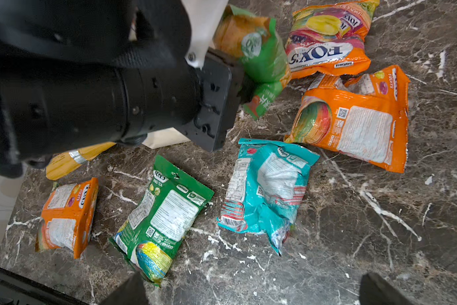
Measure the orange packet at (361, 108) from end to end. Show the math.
True size ≈ 13.3 cm
Opposite edges: (305, 93), (408, 122)
Apparent size = √((408 - 305)² + (122 - 93)²) = 107 px
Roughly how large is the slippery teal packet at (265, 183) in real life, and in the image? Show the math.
True size ≈ 12.7 cm
Opposite edges: (247, 231), (282, 142)
Apparent size = √((282 - 247)² + (231 - 142)²) = 96 px
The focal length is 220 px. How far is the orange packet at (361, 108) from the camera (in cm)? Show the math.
Depth = focal length × true size / apparent size = 220 × 13.3 / 107 = 27.3 cm
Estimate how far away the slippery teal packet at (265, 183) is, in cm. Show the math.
Depth = focal length × true size / apparent size = 220 × 12.7 / 96 = 29.1 cm
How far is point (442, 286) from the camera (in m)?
0.246
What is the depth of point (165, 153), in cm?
43.1
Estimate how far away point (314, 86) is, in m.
0.303
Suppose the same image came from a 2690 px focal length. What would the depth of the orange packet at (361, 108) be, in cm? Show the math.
Depth = focal length × true size / apparent size = 2690 × 13.3 / 107 = 334.4 cm
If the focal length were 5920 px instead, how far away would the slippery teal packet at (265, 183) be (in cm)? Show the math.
Depth = focal length × true size / apparent size = 5920 × 12.7 / 96 = 783.2 cm
